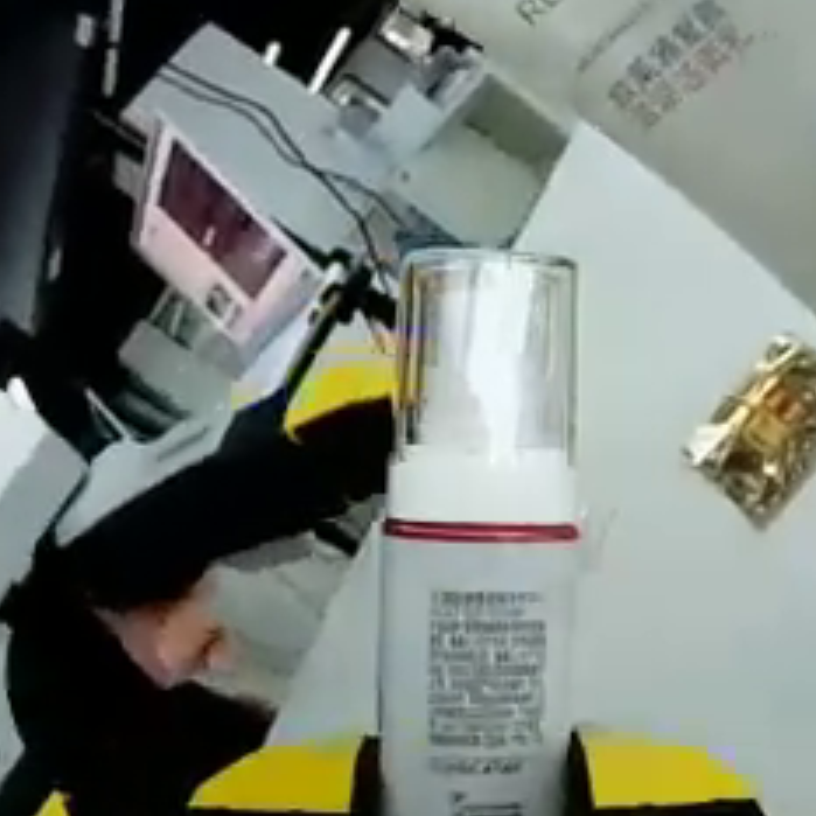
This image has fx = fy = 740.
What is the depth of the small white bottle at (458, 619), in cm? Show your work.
Real size ≈ 2.6 cm
Edges: (383, 617), (569, 624)
Apparent size = √((569 − 383)² + (624 − 617)²) = 186 px
Distance from the camera = focal length × real size / apparent size = 740 × 2.6 / 186 = 10.3 cm
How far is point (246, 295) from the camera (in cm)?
82.6
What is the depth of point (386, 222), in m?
4.07
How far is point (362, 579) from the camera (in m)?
0.55
